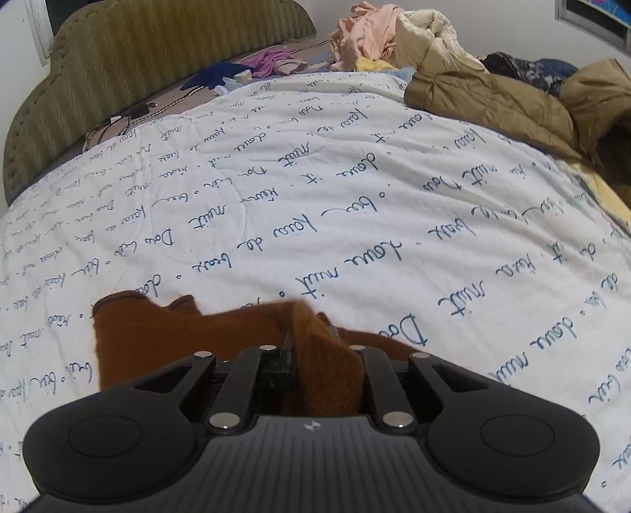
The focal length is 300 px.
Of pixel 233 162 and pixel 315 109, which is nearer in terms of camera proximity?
pixel 233 162

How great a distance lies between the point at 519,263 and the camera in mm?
207

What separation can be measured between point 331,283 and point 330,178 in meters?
0.134

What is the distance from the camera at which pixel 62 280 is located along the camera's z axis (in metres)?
0.265

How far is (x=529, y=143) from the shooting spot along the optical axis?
12.06 inches

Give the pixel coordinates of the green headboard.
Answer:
(137,55)

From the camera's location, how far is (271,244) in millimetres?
263

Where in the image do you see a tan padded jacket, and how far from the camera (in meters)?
(489, 102), 0.340 meters

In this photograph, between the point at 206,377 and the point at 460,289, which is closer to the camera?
the point at 206,377

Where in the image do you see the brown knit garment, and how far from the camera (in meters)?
(189, 339), 0.179 meters

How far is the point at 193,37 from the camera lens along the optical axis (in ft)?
3.416

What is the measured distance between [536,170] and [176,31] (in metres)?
1.485

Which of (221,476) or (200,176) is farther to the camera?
(200,176)

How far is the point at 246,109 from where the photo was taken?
47.6 centimetres

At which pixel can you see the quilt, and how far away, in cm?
[354,221], 26.7 cm

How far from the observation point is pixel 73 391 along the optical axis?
177mm

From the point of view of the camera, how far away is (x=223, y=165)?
37.1 centimetres

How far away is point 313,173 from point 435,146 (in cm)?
15.0

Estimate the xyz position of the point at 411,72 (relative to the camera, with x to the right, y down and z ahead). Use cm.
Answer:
(21.6, -40.7, 51.2)

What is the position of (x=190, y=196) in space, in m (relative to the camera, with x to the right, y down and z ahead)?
(-0.149, -0.081, 0.336)

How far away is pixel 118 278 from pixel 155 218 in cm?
8.9
